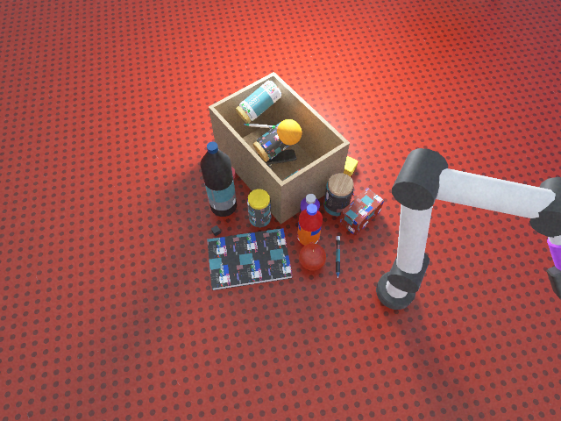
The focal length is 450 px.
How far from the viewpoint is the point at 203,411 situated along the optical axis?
1.174 m

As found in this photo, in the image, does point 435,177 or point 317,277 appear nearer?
point 435,177

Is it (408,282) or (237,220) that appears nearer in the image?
(408,282)

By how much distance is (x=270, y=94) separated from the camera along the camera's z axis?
4.700 feet

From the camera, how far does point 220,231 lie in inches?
56.30

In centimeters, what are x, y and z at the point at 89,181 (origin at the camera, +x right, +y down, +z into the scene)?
(-65.3, -10.1, 154.2)

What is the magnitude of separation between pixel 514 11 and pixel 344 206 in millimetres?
1365

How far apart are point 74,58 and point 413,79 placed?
138.7 cm

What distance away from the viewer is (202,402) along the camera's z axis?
1186 mm

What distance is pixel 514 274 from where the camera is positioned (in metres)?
1.376

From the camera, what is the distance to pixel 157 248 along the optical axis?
141.3 cm

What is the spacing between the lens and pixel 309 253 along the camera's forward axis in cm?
132.6

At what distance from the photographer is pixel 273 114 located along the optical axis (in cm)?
165.6

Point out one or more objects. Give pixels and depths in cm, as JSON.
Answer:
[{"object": "box", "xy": [361, 211], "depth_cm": 139.9}, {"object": "jar", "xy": [337, 193], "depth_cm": 136.5}]

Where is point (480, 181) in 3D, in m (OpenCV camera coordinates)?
(0.390, -0.055, 0.876)

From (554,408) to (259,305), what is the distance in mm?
831

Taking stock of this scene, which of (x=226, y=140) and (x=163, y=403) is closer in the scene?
(x=163, y=403)

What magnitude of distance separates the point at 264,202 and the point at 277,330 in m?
0.375
